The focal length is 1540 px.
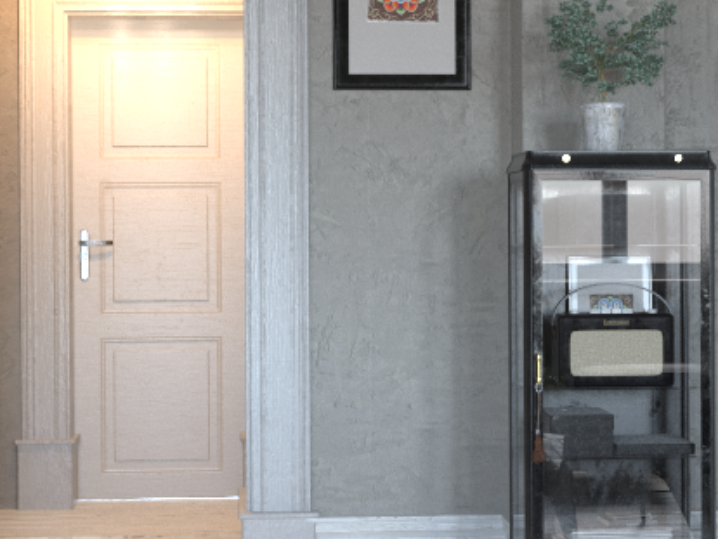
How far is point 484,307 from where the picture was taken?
5122 mm

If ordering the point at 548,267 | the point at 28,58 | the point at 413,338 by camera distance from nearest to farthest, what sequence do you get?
the point at 548,267 → the point at 413,338 → the point at 28,58

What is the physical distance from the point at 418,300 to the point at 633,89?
0.98 m

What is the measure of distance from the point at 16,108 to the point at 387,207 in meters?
2.37

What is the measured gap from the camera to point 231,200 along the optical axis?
7016mm

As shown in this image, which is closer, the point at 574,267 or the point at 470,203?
the point at 574,267

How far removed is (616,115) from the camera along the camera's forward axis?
4597mm

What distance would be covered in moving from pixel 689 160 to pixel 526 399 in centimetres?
85

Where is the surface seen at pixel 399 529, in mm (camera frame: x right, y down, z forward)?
(133, 855, 5075)

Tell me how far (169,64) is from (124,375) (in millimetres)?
1429

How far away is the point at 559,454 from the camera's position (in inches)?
178

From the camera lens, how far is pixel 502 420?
202 inches

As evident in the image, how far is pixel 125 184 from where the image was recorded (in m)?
6.97

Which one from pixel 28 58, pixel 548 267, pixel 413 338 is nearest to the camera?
pixel 548 267

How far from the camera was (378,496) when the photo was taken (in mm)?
5113

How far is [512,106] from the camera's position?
16.7ft

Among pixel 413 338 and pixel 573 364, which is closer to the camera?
pixel 573 364

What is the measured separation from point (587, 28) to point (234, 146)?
279 centimetres

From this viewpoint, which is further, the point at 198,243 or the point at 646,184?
the point at 198,243

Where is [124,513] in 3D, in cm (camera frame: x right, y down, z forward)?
(-102, 106, 668)

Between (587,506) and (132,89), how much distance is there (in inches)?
131

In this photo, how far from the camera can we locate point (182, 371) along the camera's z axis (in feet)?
23.0

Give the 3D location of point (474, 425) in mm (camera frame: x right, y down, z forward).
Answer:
(383, 518, 5128)
